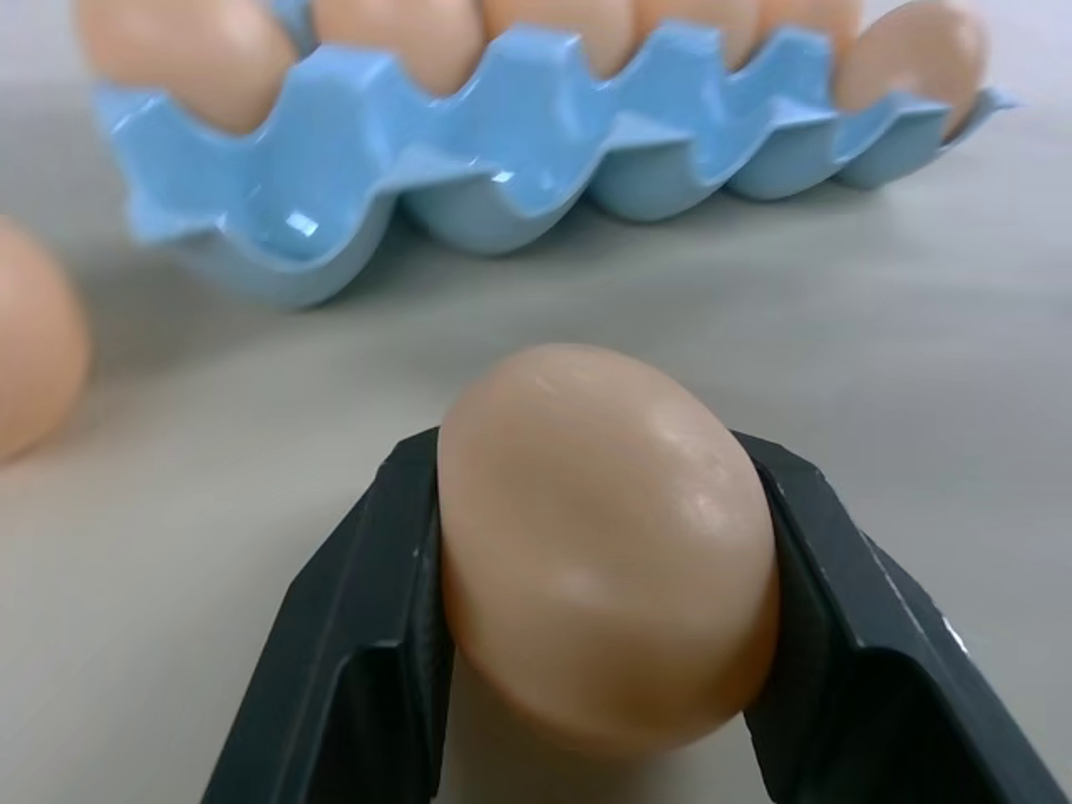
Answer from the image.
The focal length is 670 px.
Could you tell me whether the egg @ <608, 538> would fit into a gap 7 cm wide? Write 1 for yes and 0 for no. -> 1
